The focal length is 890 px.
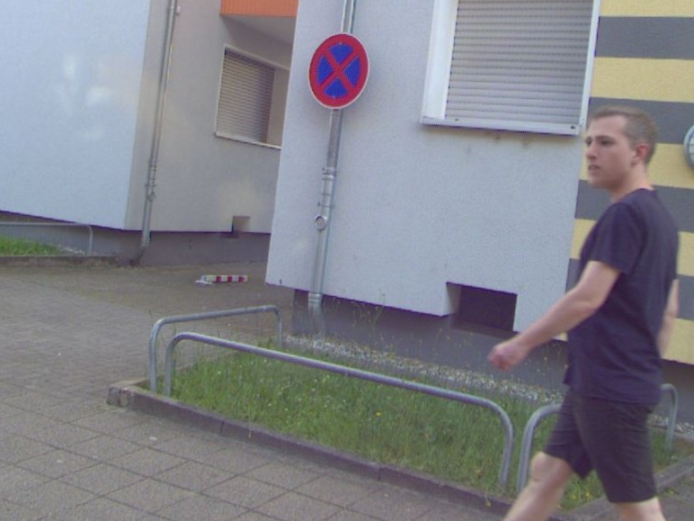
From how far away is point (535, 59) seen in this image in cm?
676

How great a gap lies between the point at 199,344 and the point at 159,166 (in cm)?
540

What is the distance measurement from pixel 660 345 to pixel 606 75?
3.82m

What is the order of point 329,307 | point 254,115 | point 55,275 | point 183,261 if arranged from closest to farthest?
point 329,307 → point 55,275 → point 183,261 → point 254,115

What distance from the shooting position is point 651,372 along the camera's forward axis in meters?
2.81

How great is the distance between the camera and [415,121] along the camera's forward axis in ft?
22.7

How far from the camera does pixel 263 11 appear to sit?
41.9ft

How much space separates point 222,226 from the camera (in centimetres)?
1399

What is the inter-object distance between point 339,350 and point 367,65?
7.23 feet

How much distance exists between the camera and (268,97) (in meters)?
15.2

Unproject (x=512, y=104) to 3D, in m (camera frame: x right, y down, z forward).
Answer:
(1.29, -1.17, 6.85)

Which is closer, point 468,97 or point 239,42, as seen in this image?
point 468,97

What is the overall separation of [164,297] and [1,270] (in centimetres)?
211

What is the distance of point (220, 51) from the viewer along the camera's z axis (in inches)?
521

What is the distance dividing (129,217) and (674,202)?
990cm

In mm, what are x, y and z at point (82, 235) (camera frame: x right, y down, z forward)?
(-3696, -343, 12364)

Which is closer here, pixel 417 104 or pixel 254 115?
pixel 417 104

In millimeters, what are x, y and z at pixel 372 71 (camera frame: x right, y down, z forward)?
(202, -1437, 6949)

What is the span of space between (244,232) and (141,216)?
9.84ft

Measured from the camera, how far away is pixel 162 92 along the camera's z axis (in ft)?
39.1

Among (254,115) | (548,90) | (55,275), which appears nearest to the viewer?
(548,90)

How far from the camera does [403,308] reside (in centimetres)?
697

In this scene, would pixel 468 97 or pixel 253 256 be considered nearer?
pixel 468 97
